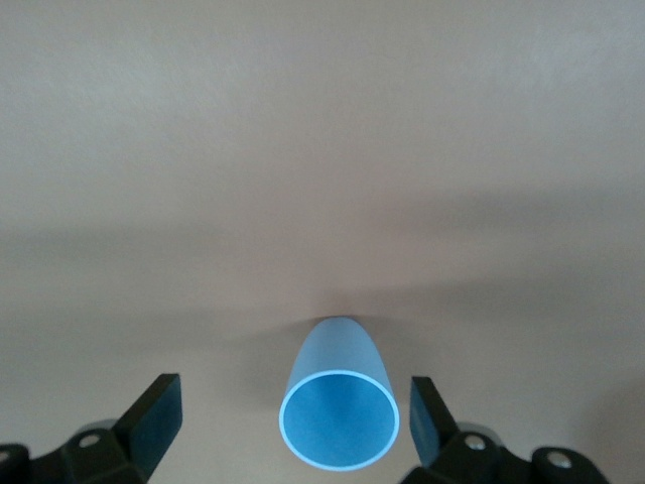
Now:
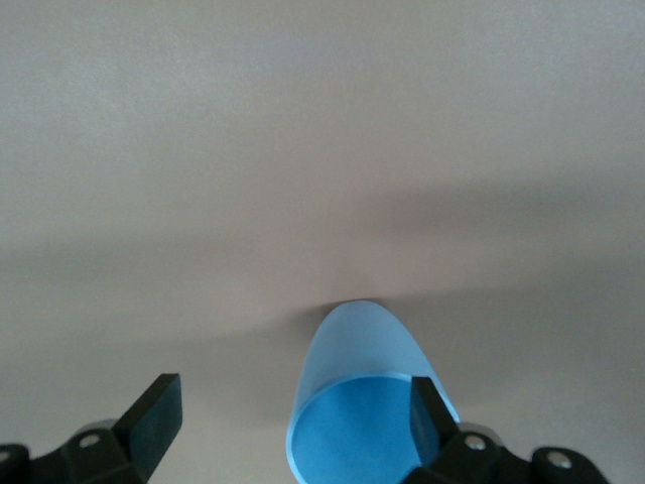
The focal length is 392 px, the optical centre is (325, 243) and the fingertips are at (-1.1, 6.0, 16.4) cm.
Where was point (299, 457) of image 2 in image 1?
[290, 432]
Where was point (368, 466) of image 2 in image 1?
[341, 445]
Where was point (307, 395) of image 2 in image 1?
[295, 383]
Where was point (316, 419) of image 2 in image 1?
[302, 404]
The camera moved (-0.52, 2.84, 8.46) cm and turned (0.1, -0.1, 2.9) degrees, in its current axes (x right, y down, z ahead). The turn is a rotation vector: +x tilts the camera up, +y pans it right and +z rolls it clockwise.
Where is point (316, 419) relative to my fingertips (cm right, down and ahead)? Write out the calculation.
Same point in image 1: (302, 404)
Lens distortion: small
Corrected for the turn = (302, 404) rotated by (-0.1, 0.1, -2.9) degrees = (311, 406)
Shift in y = 406 - 419 = -13 px
Pixels from centre = 406 - 243 = 163 px
Depth = (focal length * move down - pixels from centre * move ahead) / shift = (392 * 2.84 - 163 * 8.46) / (-13) = (1113.28 - 1378.98) / (-13) = -265.7 / (-13) = 20.4 cm
Right of the camera = (x - centre x) * depth / focal length = (316 - 325) * 20.4 / 392 = -0.5 cm
Down from the camera = (y - centre y) * depth / focal length = (419 - 243) * 20.4 / 392 = 9.2 cm
Offset = (right, down, depth) - fingertips = (-0.5, 9.2, 20.4) - (-1.1, 6.0, 16.4) = (0.6, 3.2, 4.0) cm
Between the fingers? no
